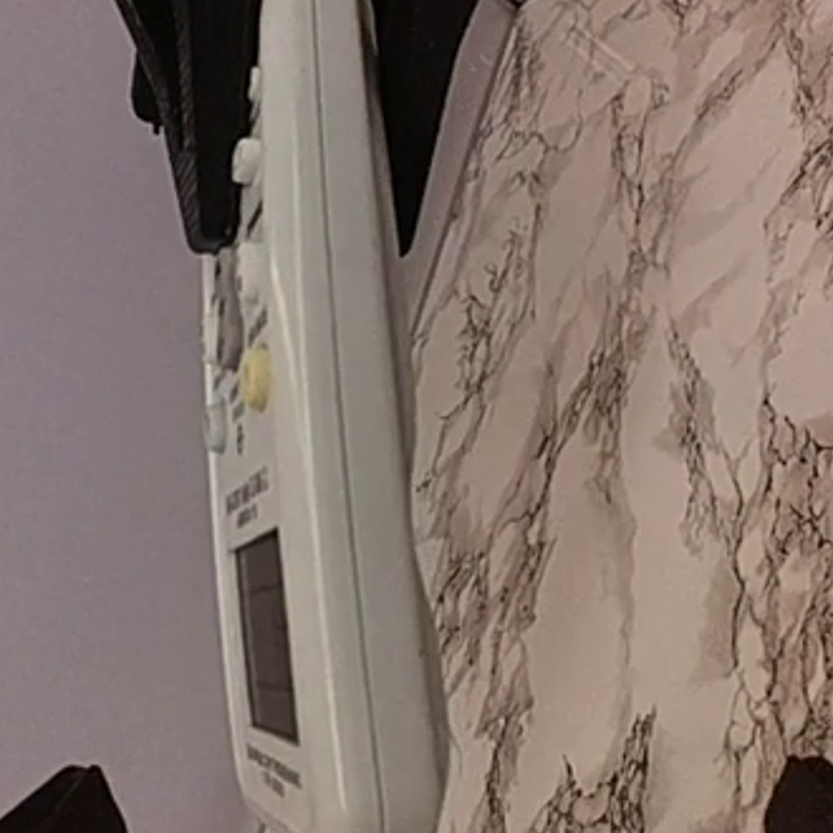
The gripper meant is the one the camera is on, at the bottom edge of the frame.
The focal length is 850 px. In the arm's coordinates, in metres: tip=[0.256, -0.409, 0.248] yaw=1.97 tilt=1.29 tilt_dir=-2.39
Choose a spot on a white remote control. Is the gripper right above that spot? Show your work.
White remote control: at (336, 715)
Where the gripper would land: (443, 821)
Error right in the image ~ 0.008 m, ignoring height (the point only appears left of the landing spot because of the viewpoint)
Error up in the image ~ 0.007 m
Image right, in the arm's axes = (cos(yaw), sin(yaw)) = (cos(1.97), sin(1.97)) = (-0.389, 0.921)
Image up, in the arm's axes = (-sin(yaw), cos(yaw)) = (-0.921, -0.389)
Move = error right * image right + error up * image up = 0.008 * (-0.389, 0.921) + 0.007 * (-0.921, -0.389) = (-0.010, 0.005) m
New position = tip + move = (0.256, -0.409) + (-0.010, 0.005) = (0.246, -0.404) m
Length of the move = sqrt((-0.010)**2 + 0.005**2) = 0.011 m
Lined up (within 0.02 m)? 0.011 < 0.02, so yes
